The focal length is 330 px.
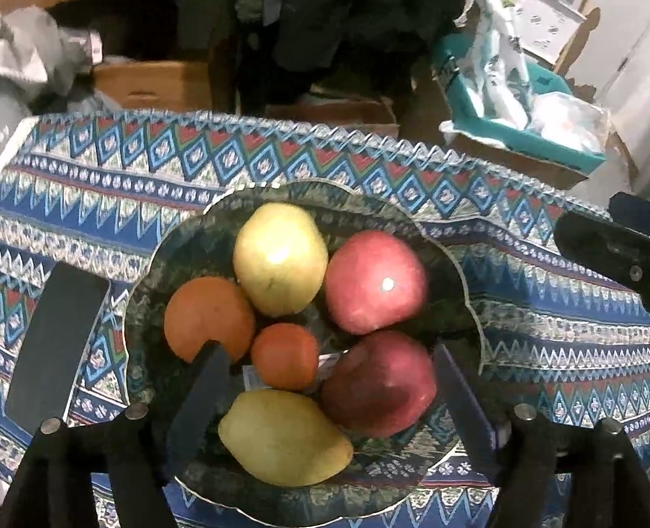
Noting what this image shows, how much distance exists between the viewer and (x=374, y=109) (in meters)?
0.674

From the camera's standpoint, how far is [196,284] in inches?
8.15

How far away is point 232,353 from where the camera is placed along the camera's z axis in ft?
0.668

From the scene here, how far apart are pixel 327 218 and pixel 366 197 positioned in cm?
3.5

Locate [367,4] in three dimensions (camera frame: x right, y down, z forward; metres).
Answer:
(0.070, -0.437, 0.425)

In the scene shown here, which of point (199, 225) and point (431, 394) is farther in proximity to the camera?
point (199, 225)

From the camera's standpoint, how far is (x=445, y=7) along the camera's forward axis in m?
0.376

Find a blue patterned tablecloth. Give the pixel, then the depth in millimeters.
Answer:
[117, 174], 274 millimeters

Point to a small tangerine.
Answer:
(284, 357)

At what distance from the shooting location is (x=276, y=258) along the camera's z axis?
20.9cm

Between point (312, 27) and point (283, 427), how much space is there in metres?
0.478

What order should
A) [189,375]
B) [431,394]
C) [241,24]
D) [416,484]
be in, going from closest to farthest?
[189,375] → [416,484] → [431,394] → [241,24]

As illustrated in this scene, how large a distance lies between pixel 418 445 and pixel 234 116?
0.343 meters

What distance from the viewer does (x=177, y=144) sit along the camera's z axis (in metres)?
0.289

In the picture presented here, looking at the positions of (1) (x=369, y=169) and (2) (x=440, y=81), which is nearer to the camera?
(1) (x=369, y=169)

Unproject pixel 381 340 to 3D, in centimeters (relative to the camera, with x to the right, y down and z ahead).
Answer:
(3.5, 4.8, 20.1)

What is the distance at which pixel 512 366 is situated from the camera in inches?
9.05

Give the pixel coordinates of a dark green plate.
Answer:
[461,271]

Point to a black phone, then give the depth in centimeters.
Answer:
(56,341), 20.6 centimeters

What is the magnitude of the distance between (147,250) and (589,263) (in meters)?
0.305

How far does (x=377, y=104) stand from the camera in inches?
26.73
